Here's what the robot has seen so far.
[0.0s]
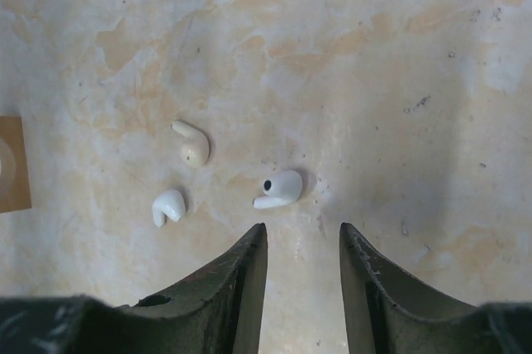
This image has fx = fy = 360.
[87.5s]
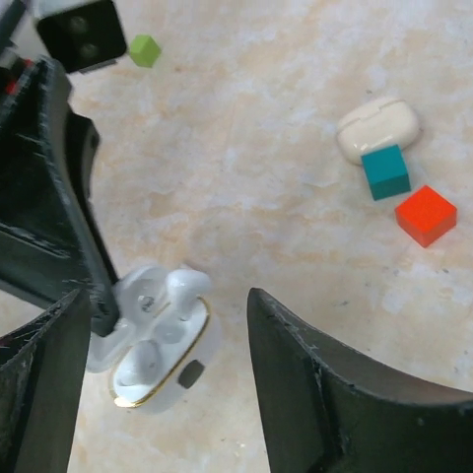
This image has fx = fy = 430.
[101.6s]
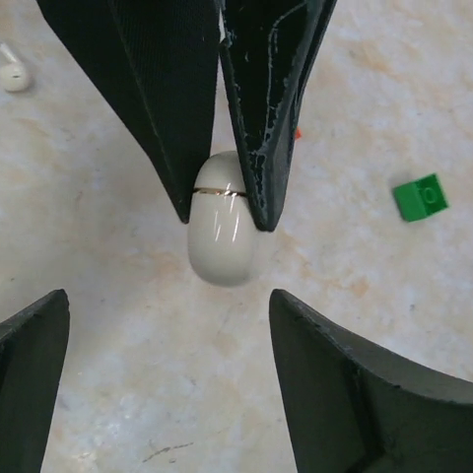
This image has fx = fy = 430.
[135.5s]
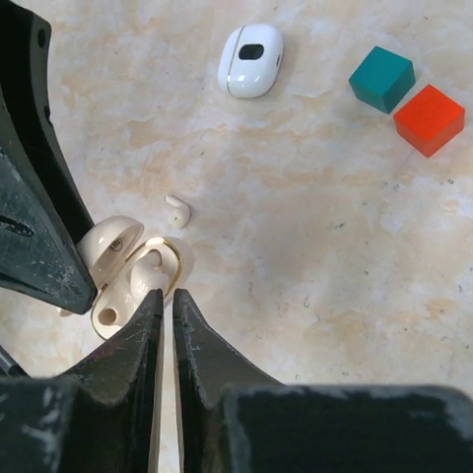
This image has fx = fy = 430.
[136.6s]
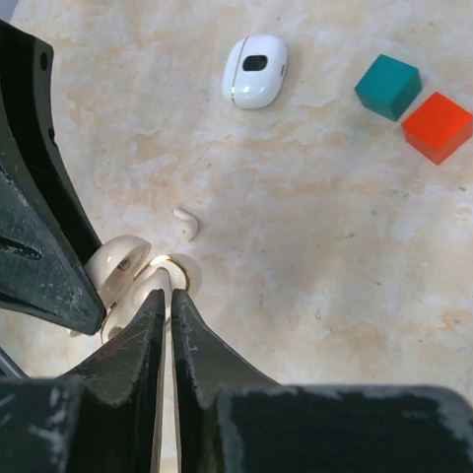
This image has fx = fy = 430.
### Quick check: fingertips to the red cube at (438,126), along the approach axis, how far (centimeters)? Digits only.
11.1

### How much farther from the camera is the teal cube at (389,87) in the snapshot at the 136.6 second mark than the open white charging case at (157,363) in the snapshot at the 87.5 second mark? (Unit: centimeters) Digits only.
7.8

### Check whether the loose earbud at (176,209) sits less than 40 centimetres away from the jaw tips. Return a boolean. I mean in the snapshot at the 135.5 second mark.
True

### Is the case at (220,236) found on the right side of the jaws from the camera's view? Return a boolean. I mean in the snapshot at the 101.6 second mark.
True

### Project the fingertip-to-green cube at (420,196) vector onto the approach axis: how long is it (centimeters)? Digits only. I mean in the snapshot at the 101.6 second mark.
16.6

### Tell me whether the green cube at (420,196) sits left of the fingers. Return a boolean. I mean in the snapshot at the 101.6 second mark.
False

